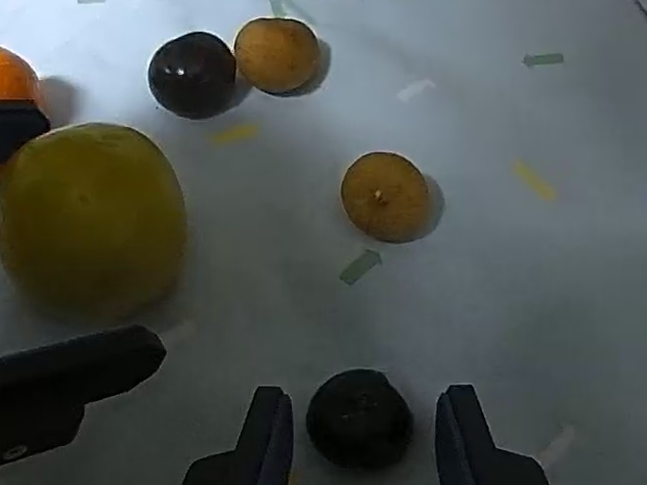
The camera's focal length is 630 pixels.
Operator: width of the small dark fruit at (359, 417) less than 0.0091 m? (Y/N)
Robot: N
Operator: In this image, would the small dark fruit at (359, 417) be right or left of the blue cloth at (559, 144)?
Robot: left
Operator: The small dark fruit at (359, 417) is the target. Does the blue cloth at (559, 144) need to go farther from the camera or closer to it to reach it? Answer with one word.
Robot: closer
Operator: In the image, should the small dark fruit at (359, 417) move up or down to reach the blue cloth at (559, 144)?
Robot: up
